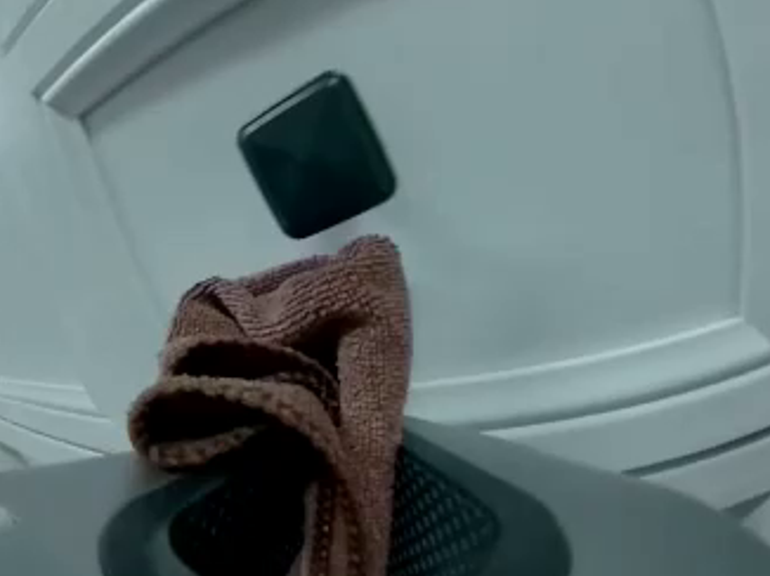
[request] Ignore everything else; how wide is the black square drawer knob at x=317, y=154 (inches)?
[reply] 1.2 inches
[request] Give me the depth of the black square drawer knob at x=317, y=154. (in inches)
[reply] 3.0 inches
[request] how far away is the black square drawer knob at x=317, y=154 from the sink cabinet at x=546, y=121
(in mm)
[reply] 54 millimeters
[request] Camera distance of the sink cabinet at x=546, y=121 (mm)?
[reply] 75 millimeters
